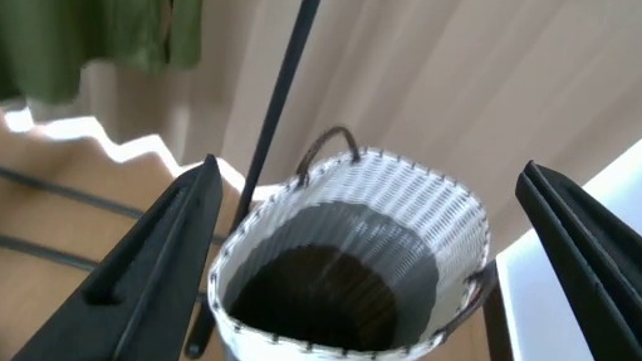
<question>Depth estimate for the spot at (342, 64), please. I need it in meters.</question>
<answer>0.918 m.</answer>
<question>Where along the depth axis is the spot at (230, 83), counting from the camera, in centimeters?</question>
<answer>98.1 cm.</answer>
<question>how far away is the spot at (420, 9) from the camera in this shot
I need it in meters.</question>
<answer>0.817 m.</answer>
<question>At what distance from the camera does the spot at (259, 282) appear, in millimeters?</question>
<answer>881 mm.</answer>
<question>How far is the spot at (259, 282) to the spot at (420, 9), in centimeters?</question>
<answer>65.3 cm.</answer>
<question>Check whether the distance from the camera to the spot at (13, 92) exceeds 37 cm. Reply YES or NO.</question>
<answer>YES.</answer>
